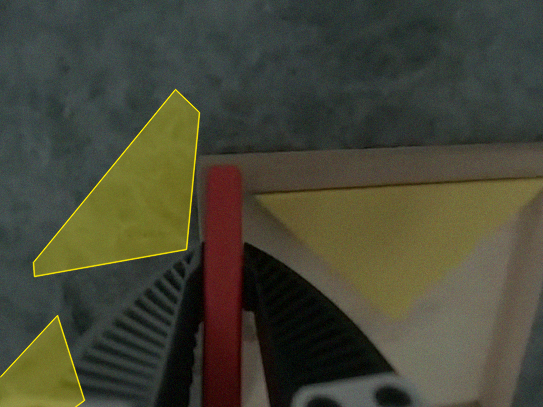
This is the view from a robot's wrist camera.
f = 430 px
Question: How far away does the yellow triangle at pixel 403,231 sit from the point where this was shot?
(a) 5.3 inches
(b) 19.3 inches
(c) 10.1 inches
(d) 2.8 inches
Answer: a

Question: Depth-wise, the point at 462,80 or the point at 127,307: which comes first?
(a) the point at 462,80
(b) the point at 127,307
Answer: b

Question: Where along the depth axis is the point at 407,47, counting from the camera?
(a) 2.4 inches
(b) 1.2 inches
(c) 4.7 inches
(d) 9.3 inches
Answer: c

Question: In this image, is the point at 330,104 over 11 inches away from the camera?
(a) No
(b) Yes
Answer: a

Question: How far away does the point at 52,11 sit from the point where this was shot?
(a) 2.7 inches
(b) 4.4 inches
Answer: b

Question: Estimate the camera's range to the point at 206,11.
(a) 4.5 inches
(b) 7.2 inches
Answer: a

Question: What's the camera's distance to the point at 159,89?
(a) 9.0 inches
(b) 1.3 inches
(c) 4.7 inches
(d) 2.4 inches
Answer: c

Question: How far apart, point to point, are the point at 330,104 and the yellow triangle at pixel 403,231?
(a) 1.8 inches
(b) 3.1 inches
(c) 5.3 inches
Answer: a

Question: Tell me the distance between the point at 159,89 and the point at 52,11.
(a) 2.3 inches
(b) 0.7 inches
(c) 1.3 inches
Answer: c

